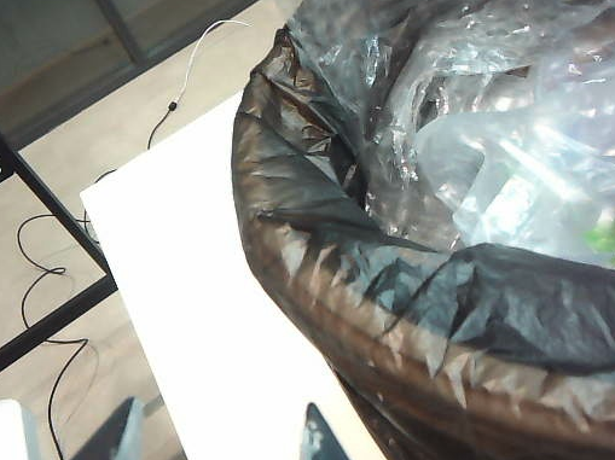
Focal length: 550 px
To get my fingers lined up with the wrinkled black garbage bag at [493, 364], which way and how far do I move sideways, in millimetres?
right 51 mm
